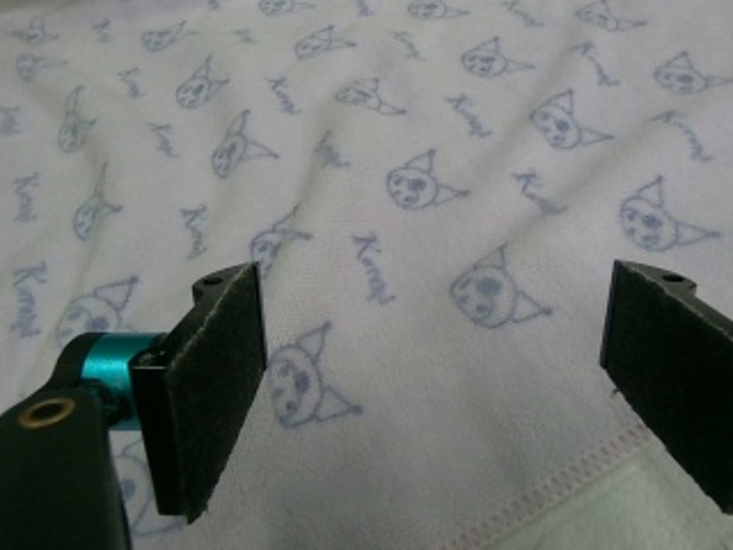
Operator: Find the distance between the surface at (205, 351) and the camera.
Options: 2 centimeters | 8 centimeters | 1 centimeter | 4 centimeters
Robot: 8 centimeters
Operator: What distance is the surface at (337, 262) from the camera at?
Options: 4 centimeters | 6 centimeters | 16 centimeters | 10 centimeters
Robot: 16 centimeters
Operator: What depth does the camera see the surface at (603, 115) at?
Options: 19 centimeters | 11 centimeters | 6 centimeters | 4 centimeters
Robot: 19 centimeters
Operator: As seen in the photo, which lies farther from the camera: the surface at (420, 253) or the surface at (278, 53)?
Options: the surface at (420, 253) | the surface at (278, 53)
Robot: the surface at (278, 53)
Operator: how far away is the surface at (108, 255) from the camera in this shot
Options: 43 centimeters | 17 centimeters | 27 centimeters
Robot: 17 centimeters
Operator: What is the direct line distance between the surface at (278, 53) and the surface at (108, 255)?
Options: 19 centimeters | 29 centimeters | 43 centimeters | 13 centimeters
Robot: 13 centimeters
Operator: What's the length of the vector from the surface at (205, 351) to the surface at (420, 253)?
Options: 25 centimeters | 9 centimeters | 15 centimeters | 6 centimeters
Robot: 9 centimeters
